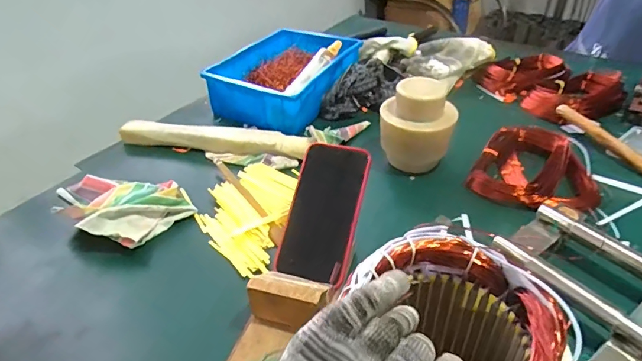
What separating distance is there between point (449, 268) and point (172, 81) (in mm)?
1650

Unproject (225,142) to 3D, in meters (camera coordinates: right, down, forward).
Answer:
(-0.158, -0.062, 0.734)

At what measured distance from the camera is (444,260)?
326mm

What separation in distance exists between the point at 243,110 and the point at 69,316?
17.40 inches

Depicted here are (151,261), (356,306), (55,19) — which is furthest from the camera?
(55,19)

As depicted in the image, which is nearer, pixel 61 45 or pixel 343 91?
pixel 343 91

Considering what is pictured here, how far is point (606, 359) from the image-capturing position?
1.346ft

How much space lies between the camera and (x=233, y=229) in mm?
579

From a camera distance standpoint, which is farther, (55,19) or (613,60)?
(55,19)

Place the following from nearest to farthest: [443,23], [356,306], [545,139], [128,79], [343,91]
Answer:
[356,306] → [545,139] → [343,91] → [128,79] → [443,23]

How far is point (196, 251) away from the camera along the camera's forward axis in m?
0.552

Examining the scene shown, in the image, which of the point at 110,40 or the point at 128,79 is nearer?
the point at 110,40

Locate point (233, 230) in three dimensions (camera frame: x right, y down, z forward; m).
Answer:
(-0.114, 0.065, 0.578)

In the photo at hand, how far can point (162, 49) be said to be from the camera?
164.0 centimetres

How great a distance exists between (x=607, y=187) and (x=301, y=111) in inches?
18.75

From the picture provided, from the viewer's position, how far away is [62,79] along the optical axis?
1360 millimetres

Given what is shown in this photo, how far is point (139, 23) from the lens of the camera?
4.910 ft

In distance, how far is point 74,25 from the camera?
4.208 feet

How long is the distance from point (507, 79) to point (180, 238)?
69.3 cm

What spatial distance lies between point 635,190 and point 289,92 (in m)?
0.548

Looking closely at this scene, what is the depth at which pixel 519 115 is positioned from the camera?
0.822 metres

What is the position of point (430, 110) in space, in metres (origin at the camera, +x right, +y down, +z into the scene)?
(0.157, -0.100, 0.640)

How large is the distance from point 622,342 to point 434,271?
23.0cm
